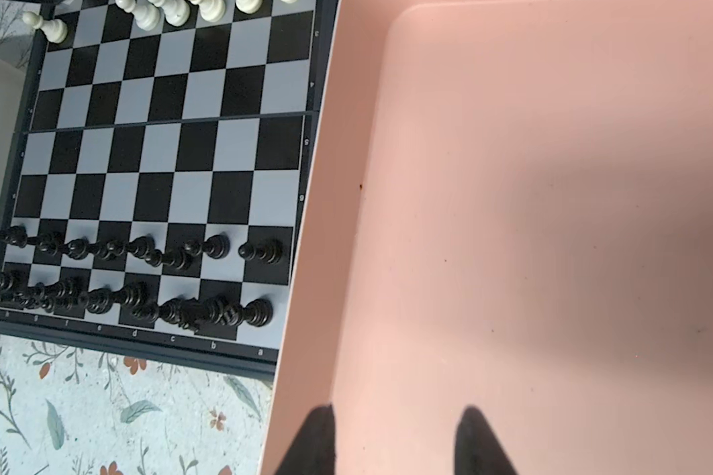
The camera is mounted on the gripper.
> What's the horizontal offset of the board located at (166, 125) from the tool tip in this view in cm? Just the number. Positive means right.
-13.3
> Advance the TCP 4 centimetres along its approach direction: would it remain short of the salmon-pink plastic tray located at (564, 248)? (yes/no)
Yes.
> From the camera, how far is the board in cm? Just the number.
26.9
> does the tool need to go right to center on the salmon-pink plastic tray
(yes/no)
Yes.
